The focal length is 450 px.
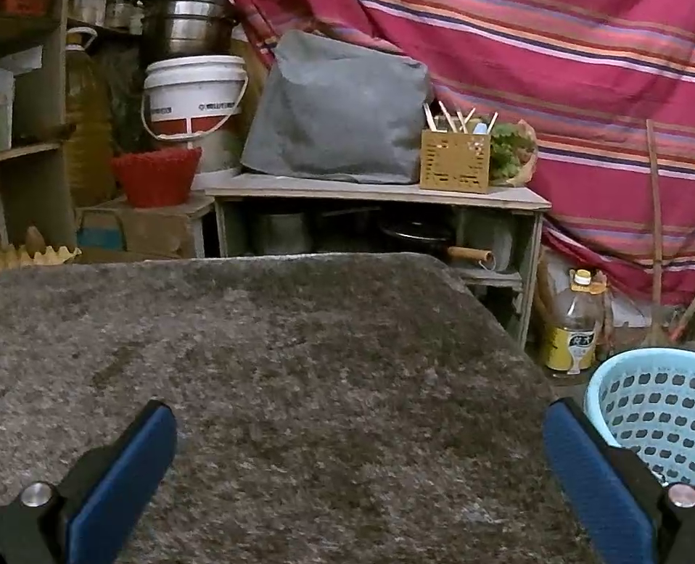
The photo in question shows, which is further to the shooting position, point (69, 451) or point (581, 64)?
point (581, 64)

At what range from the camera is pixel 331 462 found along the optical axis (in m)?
0.285

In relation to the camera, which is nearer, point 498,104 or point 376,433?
point 376,433

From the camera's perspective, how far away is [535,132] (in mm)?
1210

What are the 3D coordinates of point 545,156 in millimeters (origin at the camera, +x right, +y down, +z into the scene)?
(603, -383, 1235)

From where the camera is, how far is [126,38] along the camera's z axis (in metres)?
1.118

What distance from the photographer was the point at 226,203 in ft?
3.358

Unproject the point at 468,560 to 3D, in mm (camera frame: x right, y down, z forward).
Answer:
(65, 154, 204)

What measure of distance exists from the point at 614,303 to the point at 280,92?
50.22 inches

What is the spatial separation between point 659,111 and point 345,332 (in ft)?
4.527

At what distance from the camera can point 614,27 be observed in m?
1.057

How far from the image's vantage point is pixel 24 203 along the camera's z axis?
913 mm

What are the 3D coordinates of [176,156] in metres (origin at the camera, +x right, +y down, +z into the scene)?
(-0.398, -0.290, 0.958)

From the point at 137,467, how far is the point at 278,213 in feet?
3.436

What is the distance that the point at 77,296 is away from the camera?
0.533 m

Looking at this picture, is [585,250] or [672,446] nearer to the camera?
[672,446]

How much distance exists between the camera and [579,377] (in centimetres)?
118.4

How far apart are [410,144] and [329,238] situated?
38.0 centimetres

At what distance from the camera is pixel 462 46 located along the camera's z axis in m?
1.140

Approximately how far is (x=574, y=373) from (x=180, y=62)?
1.408 m

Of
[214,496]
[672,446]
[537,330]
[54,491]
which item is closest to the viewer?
[54,491]

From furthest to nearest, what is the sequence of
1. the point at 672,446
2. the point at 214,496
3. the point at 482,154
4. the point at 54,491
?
the point at 482,154
the point at 672,446
the point at 214,496
the point at 54,491

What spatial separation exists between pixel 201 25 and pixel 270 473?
1.196 m
